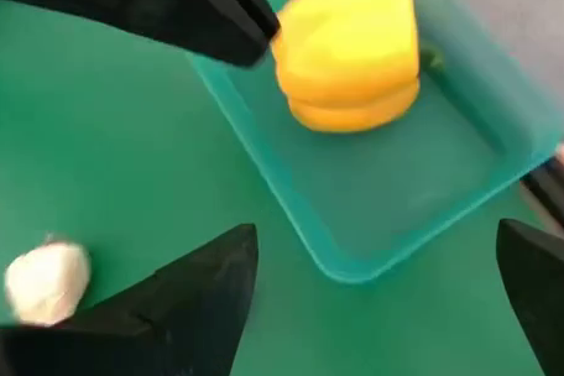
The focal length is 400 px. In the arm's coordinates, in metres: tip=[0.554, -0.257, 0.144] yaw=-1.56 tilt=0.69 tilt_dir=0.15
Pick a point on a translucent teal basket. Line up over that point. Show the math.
Translucent teal basket: at (432, 165)
Going straight down, the gripper lands at: (374, 279)
Offset right in the picture ≈ 0.038 m
Offset up in the picture ≈ 0.069 m
Picture right, in the arm's axes = (cos(yaw), sin(yaw)) = (cos(-1.56), sin(-1.56)) = (0.011, -1.000)
Picture up, in the arm's axes = (-sin(yaw), cos(yaw)) = (1.000, 0.011)
Move = offset right * picture right + offset up * picture up = 0.038 * (0.011, -1.000) + 0.069 * (1.000, 0.011) = (0.069, -0.037) m
Target = tip + move = (0.554, -0.257) + (0.069, -0.037) = (0.623, -0.294) m
Length of the move = sqrt(0.069^2 + (-0.037)^2) = 0.078 m
Lined up before moving (within 0.02 m)? 0.078 >= 0.02, so no
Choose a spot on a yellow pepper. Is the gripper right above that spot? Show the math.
Yellow pepper: at (350, 53)
Going straight down, the gripper lands at: (374, 279)
Offset right in the picture ≈ -0.008 m
Offset up in the picture ≈ 0.099 m
Picture right, in the arm's axes = (cos(yaw), sin(yaw)) = (cos(-1.56), sin(-1.56)) = (0.011, -1.000)
Picture up, in the arm's axes = (-sin(yaw), cos(yaw)) = (1.000, 0.011)
Move = offset right * picture right + offset up * picture up = -0.008 * (0.011, -1.000) + 0.099 * (1.000, 0.011) = (0.099, 0.009) m
Target = tip + move = (0.554, -0.257) + (0.099, 0.009) = (0.653, -0.248) m
Length of the move = sqrt(0.099^2 + 0.009^2) = 0.099 m
Lined up (within 0.02 m)? 0.099 >= 0.02, so no
